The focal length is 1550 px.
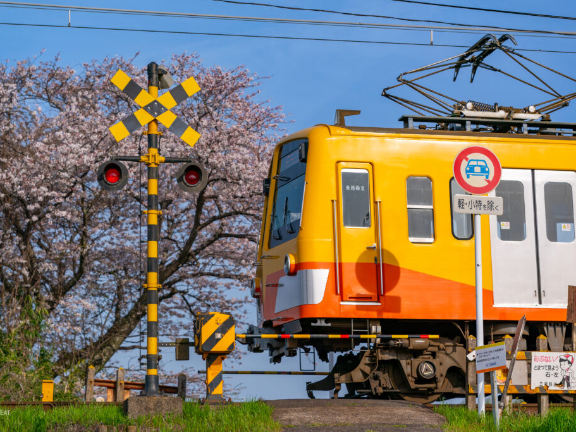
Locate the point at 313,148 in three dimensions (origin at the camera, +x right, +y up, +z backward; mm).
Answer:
(348, 900, -20847)

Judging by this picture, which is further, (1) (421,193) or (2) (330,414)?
(1) (421,193)

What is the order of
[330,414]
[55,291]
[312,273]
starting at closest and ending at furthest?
[330,414]
[312,273]
[55,291]

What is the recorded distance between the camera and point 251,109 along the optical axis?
4177 centimetres

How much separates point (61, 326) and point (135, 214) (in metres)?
6.21

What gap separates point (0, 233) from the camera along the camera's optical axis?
36856 millimetres

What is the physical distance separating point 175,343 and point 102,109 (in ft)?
76.4

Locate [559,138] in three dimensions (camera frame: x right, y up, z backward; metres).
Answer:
(3.93, 1.13, -22.53)

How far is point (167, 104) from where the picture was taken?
19645mm

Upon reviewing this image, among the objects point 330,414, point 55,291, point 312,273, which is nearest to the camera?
point 330,414

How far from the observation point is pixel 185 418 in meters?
16.6

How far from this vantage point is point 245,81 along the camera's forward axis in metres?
42.3

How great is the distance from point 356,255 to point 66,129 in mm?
19699

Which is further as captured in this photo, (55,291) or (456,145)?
(55,291)

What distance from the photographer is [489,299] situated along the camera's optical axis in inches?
829

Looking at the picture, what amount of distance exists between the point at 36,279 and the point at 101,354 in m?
2.58

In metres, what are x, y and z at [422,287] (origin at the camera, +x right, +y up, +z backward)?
(1.79, -0.95, -20.65)

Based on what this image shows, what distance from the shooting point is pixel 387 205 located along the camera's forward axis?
20.8 meters

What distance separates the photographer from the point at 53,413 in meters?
17.7

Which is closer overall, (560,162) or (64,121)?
(560,162)

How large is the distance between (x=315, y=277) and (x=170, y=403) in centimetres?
356

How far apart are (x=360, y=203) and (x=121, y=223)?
2073 cm

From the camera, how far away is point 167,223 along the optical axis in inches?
1611
